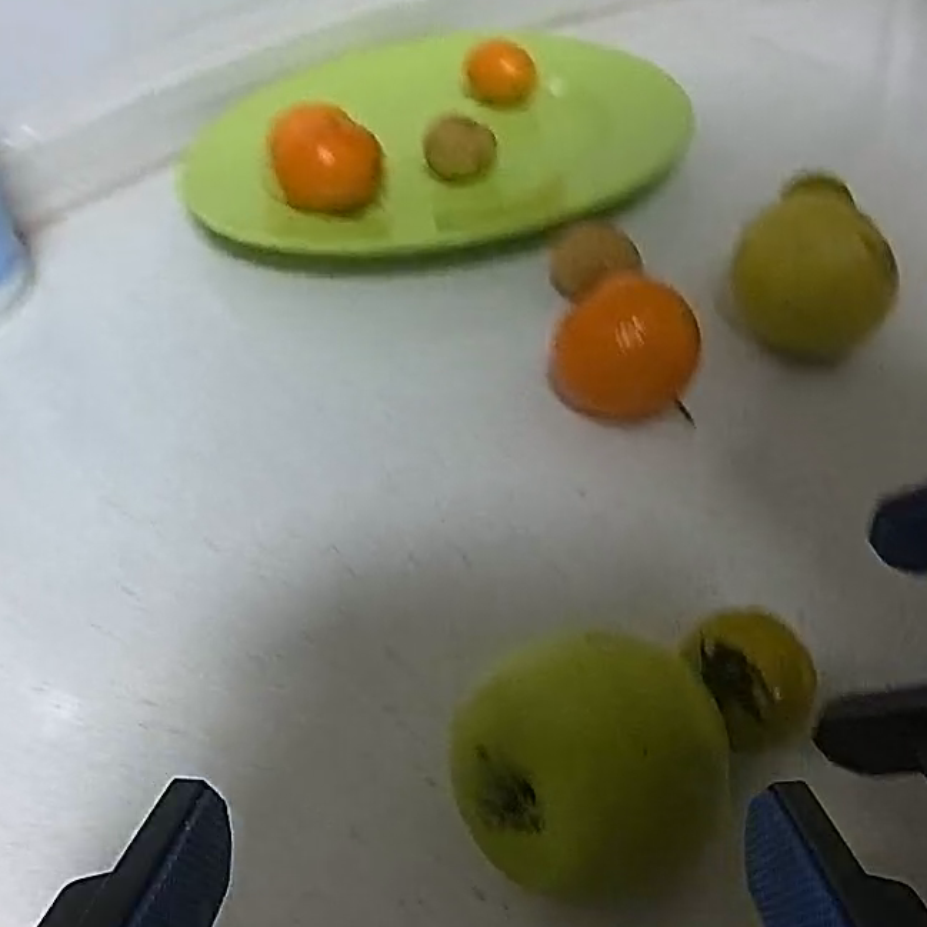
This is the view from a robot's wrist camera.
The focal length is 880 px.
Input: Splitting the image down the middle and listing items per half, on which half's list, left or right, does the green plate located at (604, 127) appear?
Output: right
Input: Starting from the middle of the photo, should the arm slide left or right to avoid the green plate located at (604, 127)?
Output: left
